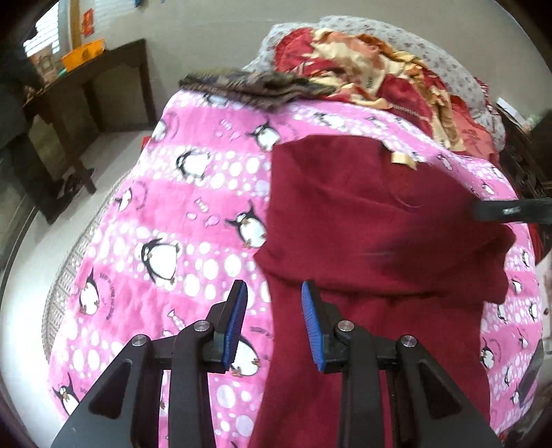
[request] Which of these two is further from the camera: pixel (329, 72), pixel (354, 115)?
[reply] Pixel (329, 72).
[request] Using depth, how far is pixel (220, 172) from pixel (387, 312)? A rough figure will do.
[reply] 27 centimeters.
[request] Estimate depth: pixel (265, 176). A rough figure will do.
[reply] 28 centimeters.
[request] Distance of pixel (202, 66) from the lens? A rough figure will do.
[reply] 102 centimeters.
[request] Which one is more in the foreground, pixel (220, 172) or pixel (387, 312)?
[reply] Pixel (387, 312).
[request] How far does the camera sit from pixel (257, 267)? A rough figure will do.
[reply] 23 centimeters.
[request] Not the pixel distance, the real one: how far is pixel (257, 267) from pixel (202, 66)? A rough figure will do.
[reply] 145 centimeters.
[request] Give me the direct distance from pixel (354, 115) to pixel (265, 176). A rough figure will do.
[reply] 22 centimeters.
